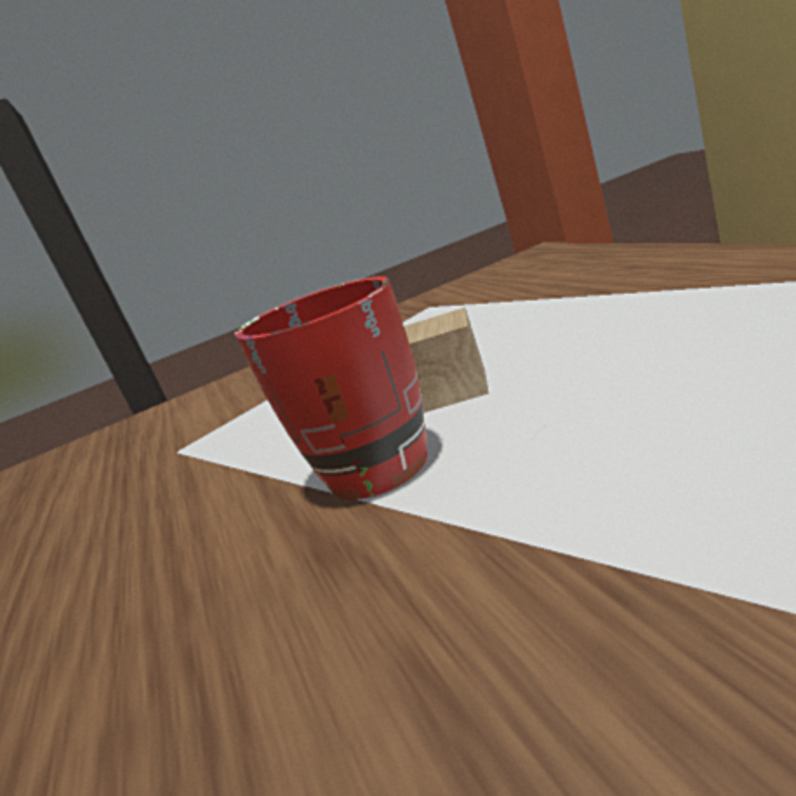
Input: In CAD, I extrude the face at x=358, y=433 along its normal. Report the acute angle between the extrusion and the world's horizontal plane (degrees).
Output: 9
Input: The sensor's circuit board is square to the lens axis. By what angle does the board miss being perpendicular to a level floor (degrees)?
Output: 20
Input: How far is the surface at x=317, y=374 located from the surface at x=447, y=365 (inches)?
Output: 4.5
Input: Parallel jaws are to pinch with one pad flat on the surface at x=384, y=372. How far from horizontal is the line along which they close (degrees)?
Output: 4
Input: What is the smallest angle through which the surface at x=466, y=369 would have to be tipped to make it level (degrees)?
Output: 90
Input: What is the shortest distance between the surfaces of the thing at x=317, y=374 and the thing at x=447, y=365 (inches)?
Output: 1.0
